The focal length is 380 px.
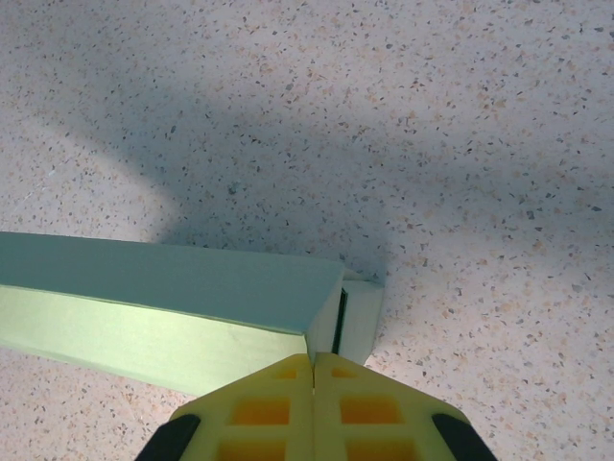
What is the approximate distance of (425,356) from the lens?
195mm

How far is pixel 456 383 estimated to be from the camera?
0.19 meters

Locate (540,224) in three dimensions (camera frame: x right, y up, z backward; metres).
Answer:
(0.115, 0.005, -0.185)

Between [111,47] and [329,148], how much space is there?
191mm

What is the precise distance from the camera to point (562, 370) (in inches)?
6.94

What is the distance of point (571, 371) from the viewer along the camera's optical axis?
0.17 metres

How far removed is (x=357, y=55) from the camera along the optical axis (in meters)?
0.22

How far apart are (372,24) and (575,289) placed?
0.590 feet

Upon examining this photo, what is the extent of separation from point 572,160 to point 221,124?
0.20m

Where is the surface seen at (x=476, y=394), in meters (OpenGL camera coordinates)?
(0.084, -0.080, -0.186)

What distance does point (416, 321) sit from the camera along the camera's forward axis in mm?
197

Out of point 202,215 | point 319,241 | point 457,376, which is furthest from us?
point 202,215

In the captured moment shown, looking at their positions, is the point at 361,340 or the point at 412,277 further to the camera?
the point at 412,277

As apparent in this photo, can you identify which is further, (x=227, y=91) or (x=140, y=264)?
(x=227, y=91)

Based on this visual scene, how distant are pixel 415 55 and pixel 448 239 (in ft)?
0.35

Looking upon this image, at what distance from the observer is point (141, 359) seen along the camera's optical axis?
0.12 metres

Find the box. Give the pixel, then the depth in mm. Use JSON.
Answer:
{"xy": [173, 288], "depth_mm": 110}

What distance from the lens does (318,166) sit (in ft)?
0.73
